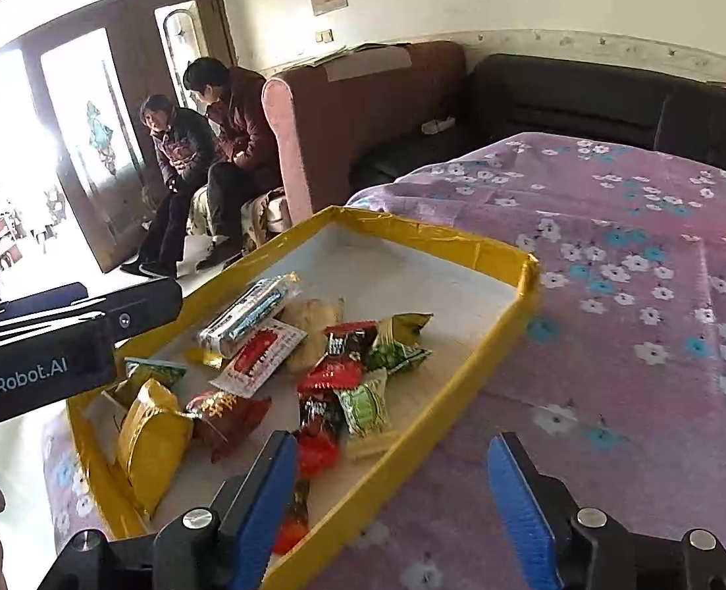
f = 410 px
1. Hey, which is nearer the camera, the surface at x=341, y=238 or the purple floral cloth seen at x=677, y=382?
The purple floral cloth seen at x=677, y=382
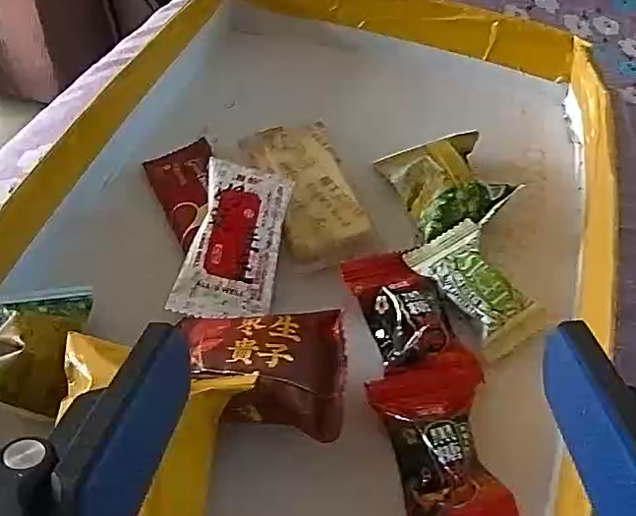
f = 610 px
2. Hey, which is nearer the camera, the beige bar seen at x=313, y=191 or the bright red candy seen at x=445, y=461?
The bright red candy
